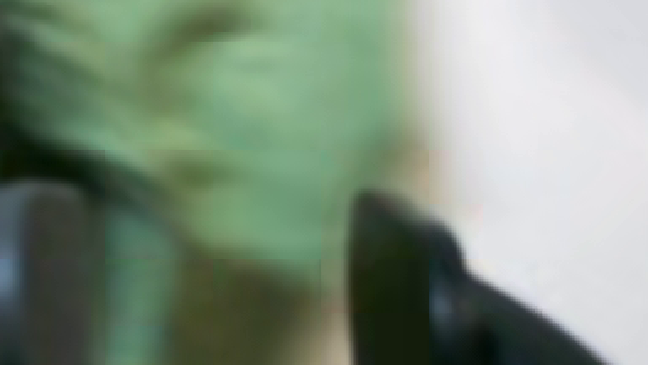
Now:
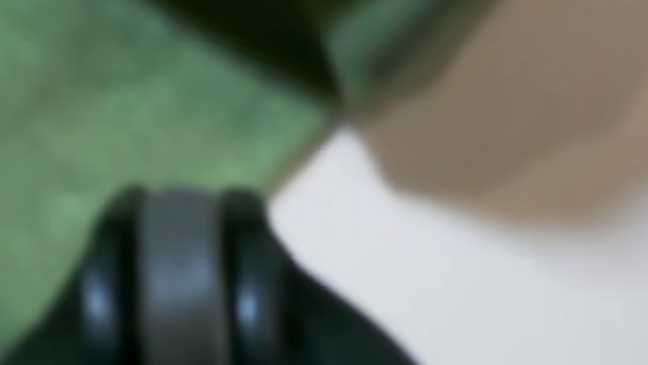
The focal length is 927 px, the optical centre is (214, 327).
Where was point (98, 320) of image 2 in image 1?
on the gripper
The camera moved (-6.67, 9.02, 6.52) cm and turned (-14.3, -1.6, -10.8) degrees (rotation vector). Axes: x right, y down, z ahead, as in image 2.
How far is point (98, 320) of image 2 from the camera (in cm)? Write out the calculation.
In image 1: it moves with the camera, so can't triangulate
Depth by eye ≈ 9.1 cm
